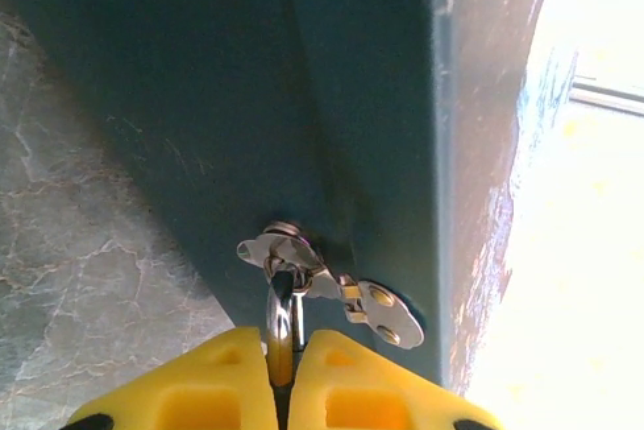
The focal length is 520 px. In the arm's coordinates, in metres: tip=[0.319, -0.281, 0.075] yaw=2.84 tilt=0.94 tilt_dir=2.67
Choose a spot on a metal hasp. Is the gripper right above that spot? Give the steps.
Metal hasp: at (324, 280)
Going straight down, the gripper lands at: (74, 230)
Offset right in the image ≈ 0.013 m
Offset up in the image ≈ 0.011 m (as if seen from straight overhead; perspective puts the point's pixel below the landing spot)
Image right, in the arm's axes = (cos(yaw), sin(yaw)) = (cos(2.84), sin(2.84)) = (-0.955, 0.297)
Image up, in the arm's axes = (-sin(yaw), cos(yaw)) = (-0.297, -0.955)
Move = offset right * image right + offset up * image up = 0.013 * (-0.955, 0.297) + 0.011 * (-0.297, -0.955) = (-0.016, -0.007) m
New position = tip + move = (0.319, -0.281) + (-0.016, -0.007) = (0.303, -0.288) m
Length of the move = sqrt((-0.016)^2 + (-0.007)^2) = 0.017 m
Lined up (within 0.02 m)? 0.017 < 0.02, so yes
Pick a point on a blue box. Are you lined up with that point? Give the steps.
Blue box: at (256, 49)
Going straight down, the gripper lands at: (74, 230)
Offset right in the image ≈ 0.001 m
Offset up in the image ≈ 0.059 m
Image right, in the arm's axes = (cos(yaw), sin(yaw)) = (cos(2.84), sin(2.84)) = (-0.955, 0.297)
Image up, in the arm's axes = (-sin(yaw), cos(yaw)) = (-0.297, -0.955)
Move = offset right * image right + offset up * image up = 0.001 * (-0.955, 0.297) + 0.059 * (-0.297, -0.955) = (-0.018, -0.056) m
New position = tip + move = (0.319, -0.281) + (-0.018, -0.056) = (0.301, -0.337) m
Length of the move = sqrt((-0.018)^2 + (-0.056)^2) = 0.059 m
Lined up (within 0.02 m)? 0.059 >= 0.02, so no
